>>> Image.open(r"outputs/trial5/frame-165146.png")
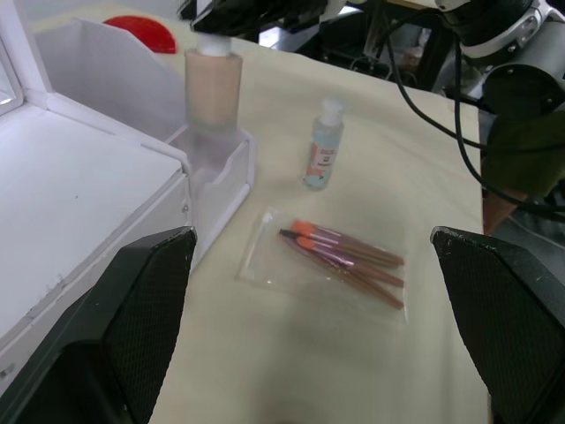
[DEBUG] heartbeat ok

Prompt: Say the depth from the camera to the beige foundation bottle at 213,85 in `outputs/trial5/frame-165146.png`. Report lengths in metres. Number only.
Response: 0.276

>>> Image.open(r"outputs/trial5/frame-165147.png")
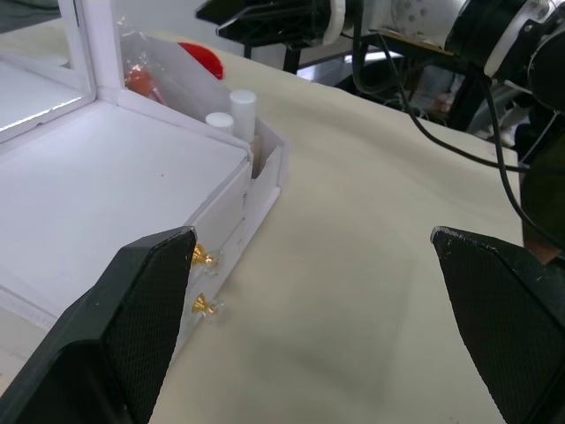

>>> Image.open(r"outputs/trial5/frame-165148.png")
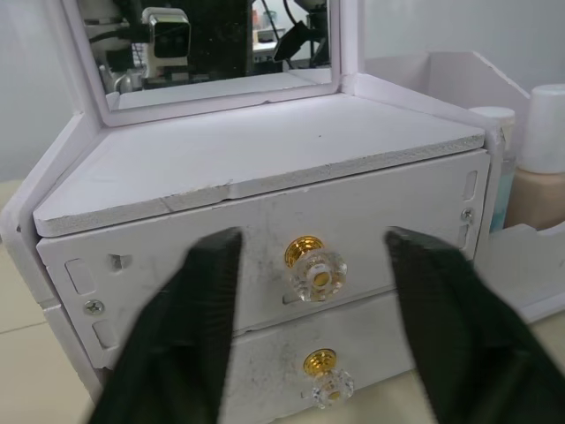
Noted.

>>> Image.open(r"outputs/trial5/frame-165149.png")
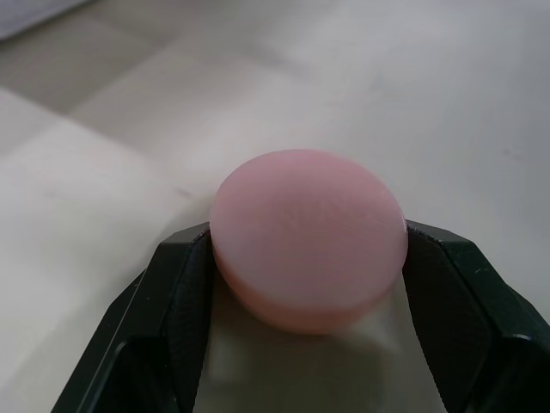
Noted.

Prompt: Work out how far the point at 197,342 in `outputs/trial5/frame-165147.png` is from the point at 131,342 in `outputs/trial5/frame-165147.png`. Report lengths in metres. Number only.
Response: 0.213

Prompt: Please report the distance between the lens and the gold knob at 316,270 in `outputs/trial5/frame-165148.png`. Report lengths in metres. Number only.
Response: 0.122

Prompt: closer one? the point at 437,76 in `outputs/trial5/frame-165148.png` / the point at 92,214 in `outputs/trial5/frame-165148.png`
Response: point at 92,214 in `outputs/trial5/frame-165148.png`

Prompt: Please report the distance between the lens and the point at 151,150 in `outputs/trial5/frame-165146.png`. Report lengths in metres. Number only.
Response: 0.230

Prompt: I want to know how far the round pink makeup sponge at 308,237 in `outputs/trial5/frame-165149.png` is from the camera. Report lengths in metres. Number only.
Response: 0.085

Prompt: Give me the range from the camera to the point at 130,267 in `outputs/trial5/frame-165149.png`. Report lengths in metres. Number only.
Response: 0.090

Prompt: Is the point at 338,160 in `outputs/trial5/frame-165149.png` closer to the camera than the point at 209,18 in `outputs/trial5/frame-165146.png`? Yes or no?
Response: yes

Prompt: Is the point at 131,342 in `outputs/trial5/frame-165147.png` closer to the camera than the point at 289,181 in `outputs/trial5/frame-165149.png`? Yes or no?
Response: yes

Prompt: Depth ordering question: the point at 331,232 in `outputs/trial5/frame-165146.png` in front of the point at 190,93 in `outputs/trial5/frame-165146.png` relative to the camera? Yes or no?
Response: no

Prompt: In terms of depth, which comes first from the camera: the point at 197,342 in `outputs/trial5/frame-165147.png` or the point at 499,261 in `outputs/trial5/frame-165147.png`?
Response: point at 499,261 in `outputs/trial5/frame-165147.png`

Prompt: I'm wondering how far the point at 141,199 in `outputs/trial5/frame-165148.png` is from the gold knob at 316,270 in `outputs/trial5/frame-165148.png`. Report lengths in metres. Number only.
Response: 0.062

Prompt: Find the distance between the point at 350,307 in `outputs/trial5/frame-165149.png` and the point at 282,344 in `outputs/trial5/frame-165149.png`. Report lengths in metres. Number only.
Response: 0.020

